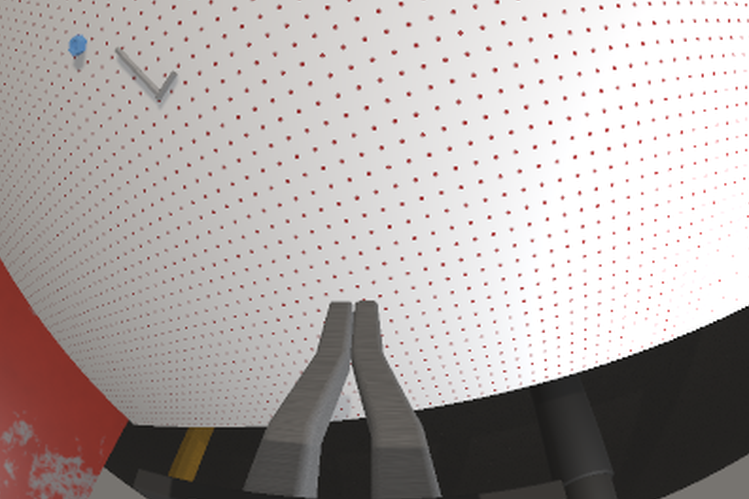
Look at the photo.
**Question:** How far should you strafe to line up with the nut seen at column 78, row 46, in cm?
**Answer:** left by 18.9 centimetres

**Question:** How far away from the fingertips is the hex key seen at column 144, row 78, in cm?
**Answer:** around 18.8 centimetres

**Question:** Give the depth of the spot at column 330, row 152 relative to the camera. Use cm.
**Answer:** around 19.1 centimetres

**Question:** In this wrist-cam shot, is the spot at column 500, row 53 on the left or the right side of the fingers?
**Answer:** right

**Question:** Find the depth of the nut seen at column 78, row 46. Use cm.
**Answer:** around 14.3 centimetres

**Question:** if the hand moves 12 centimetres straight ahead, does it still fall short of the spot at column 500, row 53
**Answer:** no

